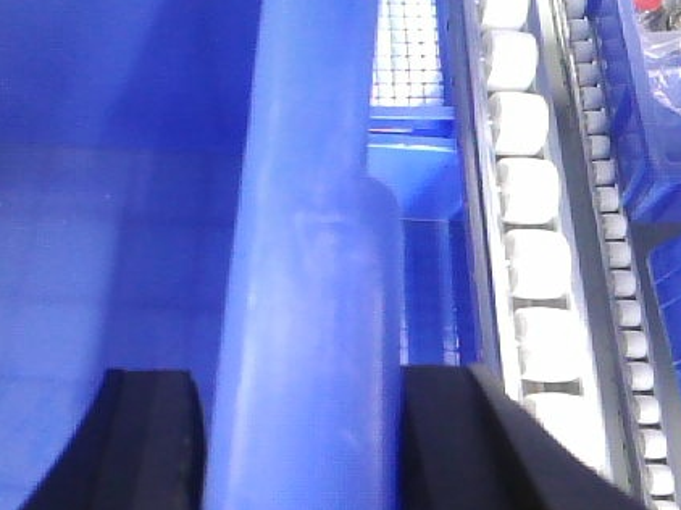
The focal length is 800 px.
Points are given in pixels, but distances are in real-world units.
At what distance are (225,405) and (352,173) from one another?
39mm

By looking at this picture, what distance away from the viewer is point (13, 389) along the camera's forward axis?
26.5 centimetres

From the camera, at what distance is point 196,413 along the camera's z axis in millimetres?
104

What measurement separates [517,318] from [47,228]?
19.1 cm

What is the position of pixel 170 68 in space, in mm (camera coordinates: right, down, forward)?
(-56, -62, 259)

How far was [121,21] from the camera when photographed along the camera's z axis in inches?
9.42

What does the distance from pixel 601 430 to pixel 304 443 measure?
273 mm

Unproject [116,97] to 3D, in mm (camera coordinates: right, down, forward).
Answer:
(-79, -56, 276)

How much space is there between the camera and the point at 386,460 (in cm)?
10.0

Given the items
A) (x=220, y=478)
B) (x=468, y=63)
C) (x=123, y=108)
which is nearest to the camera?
(x=220, y=478)

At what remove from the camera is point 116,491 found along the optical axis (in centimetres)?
8.7

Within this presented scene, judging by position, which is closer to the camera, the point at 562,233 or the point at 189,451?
the point at 189,451

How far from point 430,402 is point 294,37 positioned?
6.2 cm

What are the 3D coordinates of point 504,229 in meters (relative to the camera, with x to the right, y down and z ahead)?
(0.072, -0.011, 0.358)

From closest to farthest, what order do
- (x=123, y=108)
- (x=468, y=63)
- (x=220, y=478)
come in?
1. (x=220, y=478)
2. (x=123, y=108)
3. (x=468, y=63)

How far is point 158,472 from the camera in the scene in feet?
0.30

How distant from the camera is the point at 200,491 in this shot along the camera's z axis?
0.323ft

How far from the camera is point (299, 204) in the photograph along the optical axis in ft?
0.37

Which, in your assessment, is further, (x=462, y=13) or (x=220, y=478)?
(x=462, y=13)

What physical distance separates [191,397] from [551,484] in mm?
45

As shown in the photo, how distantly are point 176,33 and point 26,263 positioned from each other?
105mm

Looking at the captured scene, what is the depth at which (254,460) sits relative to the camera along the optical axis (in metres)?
0.10

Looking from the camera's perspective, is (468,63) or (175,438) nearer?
(175,438)
